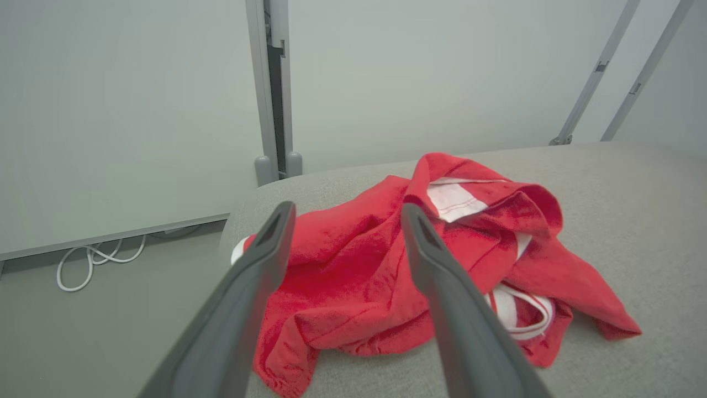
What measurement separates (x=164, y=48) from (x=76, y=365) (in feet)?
2.039

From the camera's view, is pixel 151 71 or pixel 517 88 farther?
pixel 517 88

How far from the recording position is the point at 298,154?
707 millimetres

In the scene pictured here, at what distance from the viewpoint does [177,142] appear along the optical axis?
583 millimetres

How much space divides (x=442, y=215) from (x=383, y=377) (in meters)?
0.125

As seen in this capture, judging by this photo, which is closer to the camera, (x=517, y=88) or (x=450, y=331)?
(x=450, y=331)

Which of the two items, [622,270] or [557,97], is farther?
[557,97]

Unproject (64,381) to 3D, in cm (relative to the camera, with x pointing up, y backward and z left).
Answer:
(-34.0, -45.9, 52.7)

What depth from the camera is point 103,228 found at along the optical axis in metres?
0.632

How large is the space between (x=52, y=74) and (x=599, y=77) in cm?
142.2

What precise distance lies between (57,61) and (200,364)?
658mm

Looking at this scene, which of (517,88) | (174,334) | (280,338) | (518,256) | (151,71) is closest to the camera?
(280,338)

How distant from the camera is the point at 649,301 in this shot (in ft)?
0.796

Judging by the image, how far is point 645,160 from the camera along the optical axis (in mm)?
528

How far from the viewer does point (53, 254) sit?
0.674 metres

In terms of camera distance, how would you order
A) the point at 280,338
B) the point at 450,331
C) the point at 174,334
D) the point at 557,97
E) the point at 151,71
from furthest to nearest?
the point at 557,97, the point at 174,334, the point at 151,71, the point at 280,338, the point at 450,331

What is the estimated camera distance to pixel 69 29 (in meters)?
0.413

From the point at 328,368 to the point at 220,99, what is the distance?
560mm

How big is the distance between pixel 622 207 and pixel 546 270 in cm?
29.2

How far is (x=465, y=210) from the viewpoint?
201 mm

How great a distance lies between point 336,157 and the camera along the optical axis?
76.1cm

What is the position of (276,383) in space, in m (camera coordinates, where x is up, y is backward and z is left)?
(-0.122, -0.175, 0.049)

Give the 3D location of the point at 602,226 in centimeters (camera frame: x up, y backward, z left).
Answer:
(-3.6, -32.7, -31.7)
